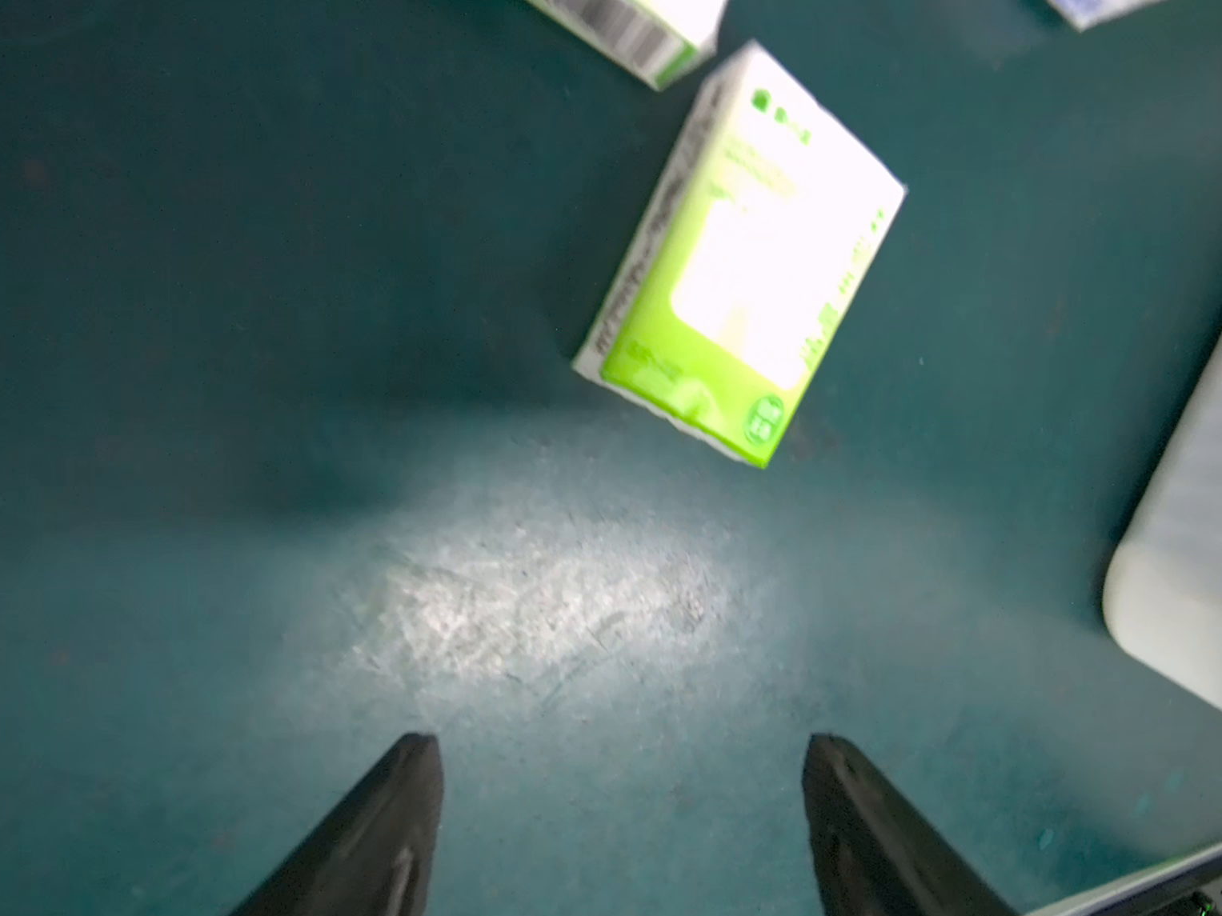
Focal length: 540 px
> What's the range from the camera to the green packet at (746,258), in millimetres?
119
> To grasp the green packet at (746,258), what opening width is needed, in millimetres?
53
